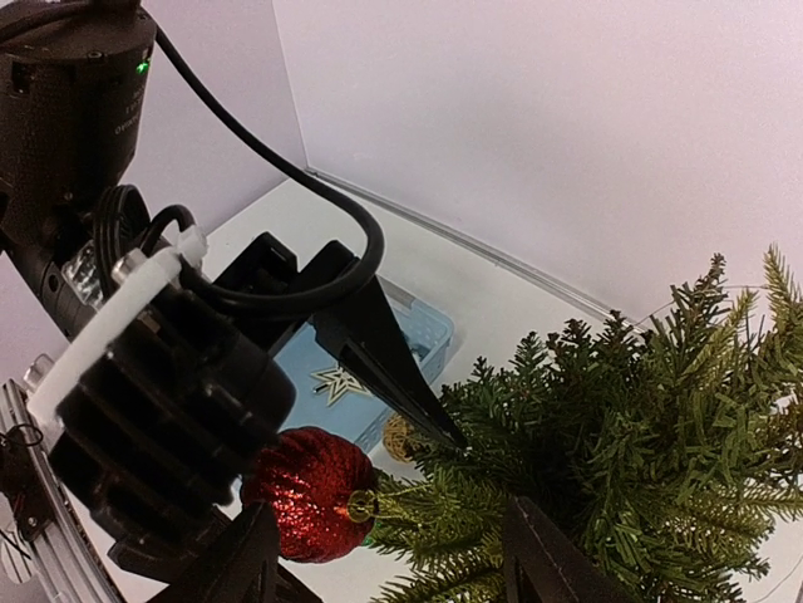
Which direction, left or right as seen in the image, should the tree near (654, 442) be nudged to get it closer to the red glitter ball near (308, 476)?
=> Left
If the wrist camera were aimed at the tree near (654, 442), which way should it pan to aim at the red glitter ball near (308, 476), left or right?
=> Left
